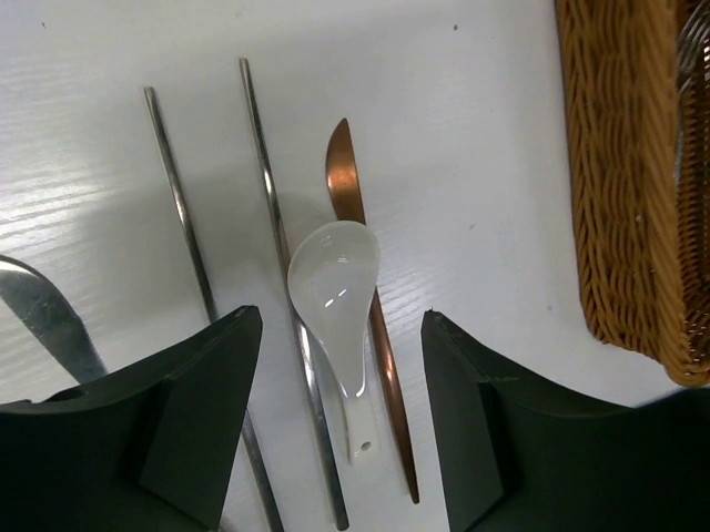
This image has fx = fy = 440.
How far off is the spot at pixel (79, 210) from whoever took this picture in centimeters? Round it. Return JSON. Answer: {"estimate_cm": 16}
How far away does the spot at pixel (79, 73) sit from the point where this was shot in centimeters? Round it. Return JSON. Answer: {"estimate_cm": 15}
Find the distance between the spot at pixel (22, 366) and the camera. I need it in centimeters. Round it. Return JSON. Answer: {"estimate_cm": 16}
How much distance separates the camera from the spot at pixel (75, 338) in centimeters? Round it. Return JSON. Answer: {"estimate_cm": 16}
